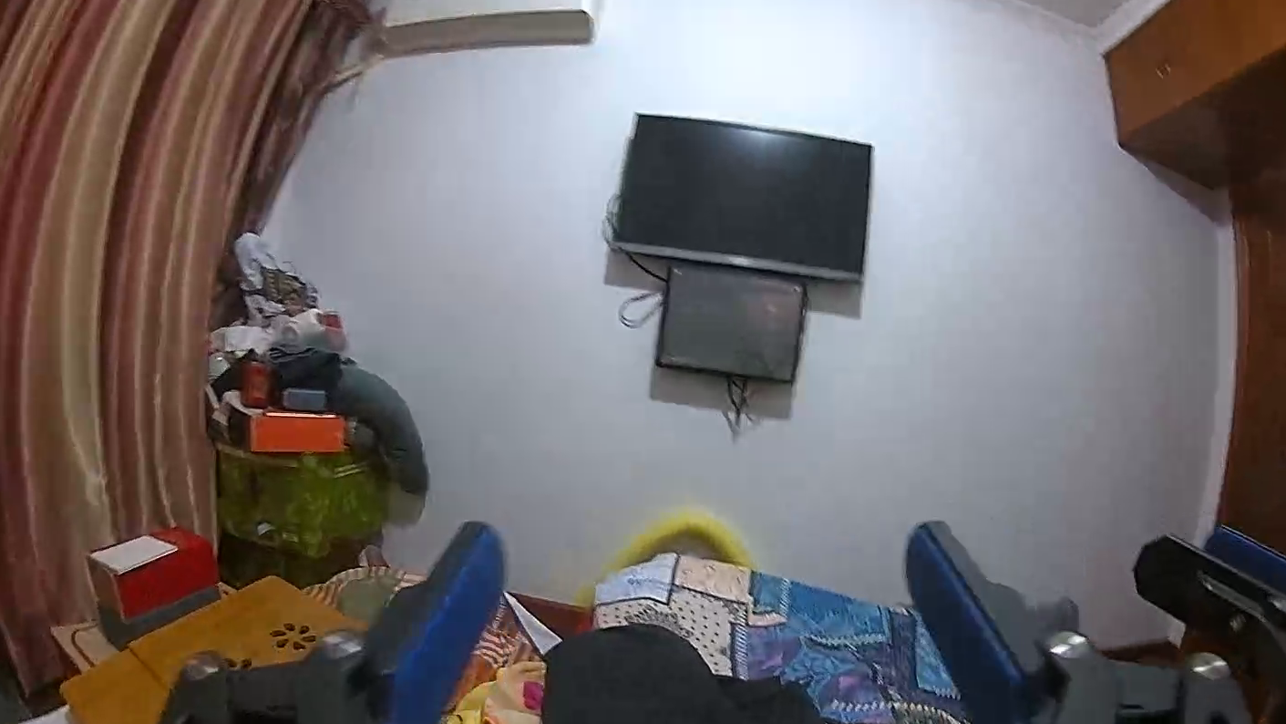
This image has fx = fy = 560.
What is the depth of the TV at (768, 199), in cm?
163.7
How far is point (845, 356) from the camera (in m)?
1.607
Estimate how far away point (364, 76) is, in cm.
162.5
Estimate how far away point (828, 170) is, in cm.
154.4
